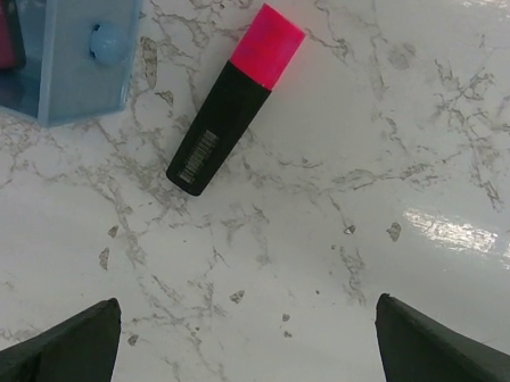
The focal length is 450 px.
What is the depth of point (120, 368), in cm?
32.4
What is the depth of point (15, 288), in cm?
31.7
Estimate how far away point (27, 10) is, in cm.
24.7
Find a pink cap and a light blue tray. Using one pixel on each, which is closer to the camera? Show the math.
Pink cap: pixel (271, 41), depth ~ 21.9 cm
Light blue tray: pixel (79, 23), depth ~ 19.2 cm
Comparison: 19.2 < 21.9
Closer: light blue tray
